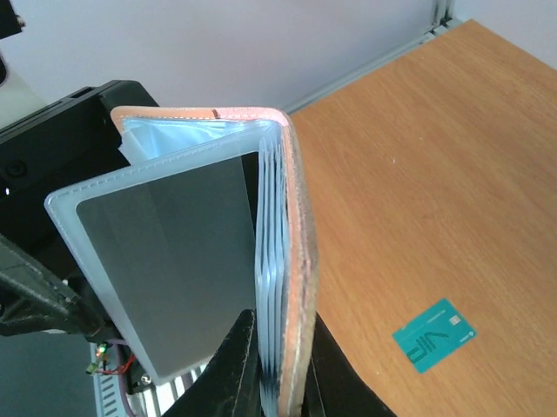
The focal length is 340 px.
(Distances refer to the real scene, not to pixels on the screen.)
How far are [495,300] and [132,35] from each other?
62.1 cm

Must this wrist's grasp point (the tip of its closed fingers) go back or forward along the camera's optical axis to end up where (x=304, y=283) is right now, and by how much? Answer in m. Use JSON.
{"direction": "back", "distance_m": 0.036}

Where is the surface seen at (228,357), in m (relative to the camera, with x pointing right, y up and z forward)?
(-0.009, -0.029, 0.066)

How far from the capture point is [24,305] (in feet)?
0.424

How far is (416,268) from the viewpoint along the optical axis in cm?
46.3

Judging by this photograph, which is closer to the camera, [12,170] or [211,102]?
[12,170]

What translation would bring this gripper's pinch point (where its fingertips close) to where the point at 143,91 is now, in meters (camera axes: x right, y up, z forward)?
(-0.064, 0.088, 0.067)

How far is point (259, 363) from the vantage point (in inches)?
2.89

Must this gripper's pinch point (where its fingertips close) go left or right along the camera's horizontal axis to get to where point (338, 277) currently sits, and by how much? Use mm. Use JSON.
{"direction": "right", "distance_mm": 87}

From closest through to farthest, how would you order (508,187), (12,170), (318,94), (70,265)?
(12,170)
(70,265)
(508,187)
(318,94)

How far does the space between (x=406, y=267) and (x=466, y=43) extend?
1.509 feet

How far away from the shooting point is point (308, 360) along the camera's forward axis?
0.065 metres

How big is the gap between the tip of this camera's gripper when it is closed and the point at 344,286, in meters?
0.400

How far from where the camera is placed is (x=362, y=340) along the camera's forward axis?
43.7 centimetres

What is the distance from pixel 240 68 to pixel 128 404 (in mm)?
564

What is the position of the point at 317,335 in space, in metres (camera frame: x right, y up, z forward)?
(0.009, -0.028, 0.074)

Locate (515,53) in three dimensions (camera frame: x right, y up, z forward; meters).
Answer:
(0.420, 0.268, 0.594)

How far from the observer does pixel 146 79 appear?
1.865 feet

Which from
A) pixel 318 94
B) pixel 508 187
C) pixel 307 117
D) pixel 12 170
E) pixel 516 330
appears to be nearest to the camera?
pixel 12 170

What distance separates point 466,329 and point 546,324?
0.282 feet

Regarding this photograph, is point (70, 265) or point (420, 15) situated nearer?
point (70, 265)

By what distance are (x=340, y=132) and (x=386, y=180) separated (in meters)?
0.130

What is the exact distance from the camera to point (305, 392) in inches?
2.47

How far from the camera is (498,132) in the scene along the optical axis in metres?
0.529

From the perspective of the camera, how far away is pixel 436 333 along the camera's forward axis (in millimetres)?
419

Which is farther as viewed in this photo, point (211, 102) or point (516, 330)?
point (211, 102)

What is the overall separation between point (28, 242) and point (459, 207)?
502 millimetres
